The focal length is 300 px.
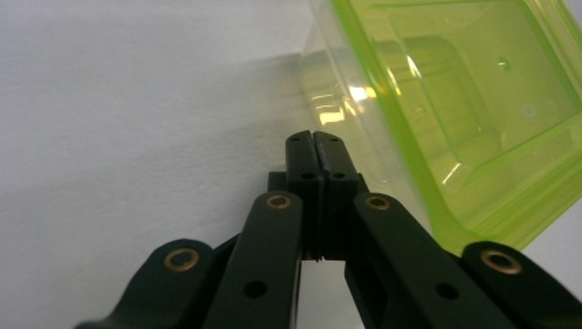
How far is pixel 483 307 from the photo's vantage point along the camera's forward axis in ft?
0.154

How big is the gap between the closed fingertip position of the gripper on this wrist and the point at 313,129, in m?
0.018

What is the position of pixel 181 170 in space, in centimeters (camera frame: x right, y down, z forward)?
(-3.6, 0.2, 9.9)

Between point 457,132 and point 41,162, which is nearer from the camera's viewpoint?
point 41,162

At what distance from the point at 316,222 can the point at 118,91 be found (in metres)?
0.077

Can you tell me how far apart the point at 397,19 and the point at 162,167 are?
16.1 cm

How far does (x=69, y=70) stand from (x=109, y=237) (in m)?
0.054

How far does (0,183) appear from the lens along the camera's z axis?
0.079 meters

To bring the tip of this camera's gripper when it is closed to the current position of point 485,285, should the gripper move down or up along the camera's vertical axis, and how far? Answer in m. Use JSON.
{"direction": "down", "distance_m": 0.021}

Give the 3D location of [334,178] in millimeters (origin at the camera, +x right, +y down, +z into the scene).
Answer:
(11, 4, 79)

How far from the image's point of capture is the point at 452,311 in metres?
0.046

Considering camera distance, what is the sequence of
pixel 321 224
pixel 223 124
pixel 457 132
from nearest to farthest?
pixel 321 224 < pixel 223 124 < pixel 457 132

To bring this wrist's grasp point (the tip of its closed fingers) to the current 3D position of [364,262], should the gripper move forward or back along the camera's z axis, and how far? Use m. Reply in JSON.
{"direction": "back", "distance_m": 0.039}

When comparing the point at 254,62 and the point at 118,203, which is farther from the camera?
the point at 254,62

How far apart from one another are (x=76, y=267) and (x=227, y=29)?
0.099m

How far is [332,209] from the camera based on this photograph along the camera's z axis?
81mm

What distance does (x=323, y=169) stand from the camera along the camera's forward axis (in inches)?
3.37

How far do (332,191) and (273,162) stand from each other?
0.131 feet

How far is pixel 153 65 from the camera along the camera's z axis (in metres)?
0.105

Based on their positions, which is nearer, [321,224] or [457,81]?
[321,224]

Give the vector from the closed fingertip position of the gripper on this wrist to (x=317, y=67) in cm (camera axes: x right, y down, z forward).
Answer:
(0.1, -4.3, 1.4)

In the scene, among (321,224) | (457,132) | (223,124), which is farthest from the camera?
(457,132)

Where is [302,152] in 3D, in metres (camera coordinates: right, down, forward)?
(0.004, -0.004, 0.095)

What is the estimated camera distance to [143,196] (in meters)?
0.091

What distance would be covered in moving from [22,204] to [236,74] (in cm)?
7.9

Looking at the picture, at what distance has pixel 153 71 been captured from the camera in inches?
4.09

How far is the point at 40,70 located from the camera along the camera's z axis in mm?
89
